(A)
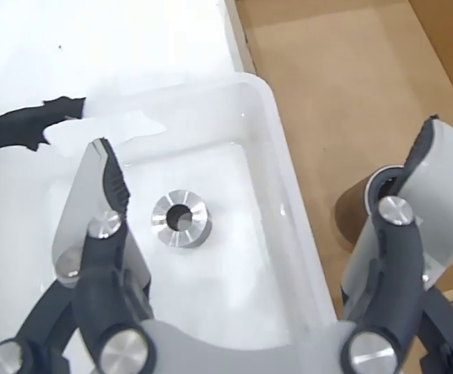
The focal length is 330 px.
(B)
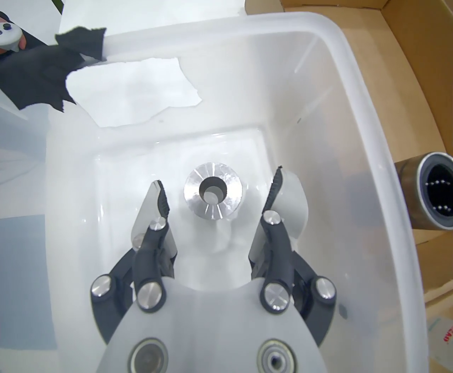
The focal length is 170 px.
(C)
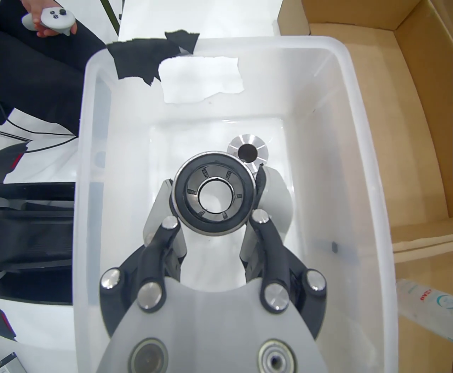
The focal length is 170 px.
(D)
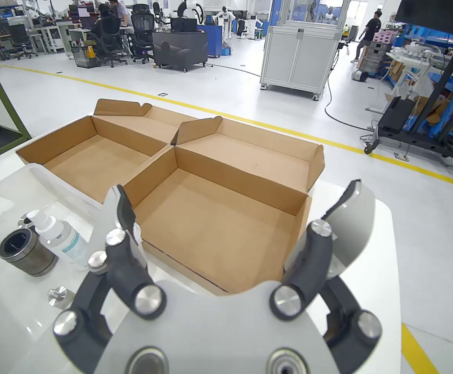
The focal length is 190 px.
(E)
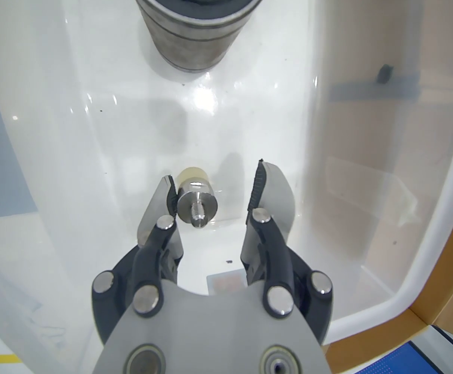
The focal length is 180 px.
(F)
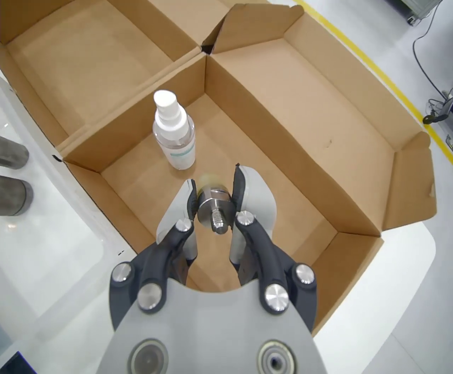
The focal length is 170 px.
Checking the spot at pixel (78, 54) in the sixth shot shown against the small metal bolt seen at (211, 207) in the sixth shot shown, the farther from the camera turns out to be the spot at pixel (78, 54) in the sixth shot shown.
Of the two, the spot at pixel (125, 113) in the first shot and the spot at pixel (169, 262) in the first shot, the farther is the spot at pixel (169, 262) in the first shot.
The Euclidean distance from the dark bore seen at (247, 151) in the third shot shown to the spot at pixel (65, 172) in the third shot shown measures 52.3 centimetres.
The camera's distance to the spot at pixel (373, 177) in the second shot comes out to 6.7 centimetres.
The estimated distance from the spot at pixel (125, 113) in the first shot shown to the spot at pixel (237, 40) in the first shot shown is 13.3 centimetres.
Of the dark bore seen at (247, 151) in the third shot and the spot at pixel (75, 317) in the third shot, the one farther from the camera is the dark bore seen at (247, 151) in the third shot.
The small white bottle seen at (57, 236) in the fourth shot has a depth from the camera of 24.5 centimetres.
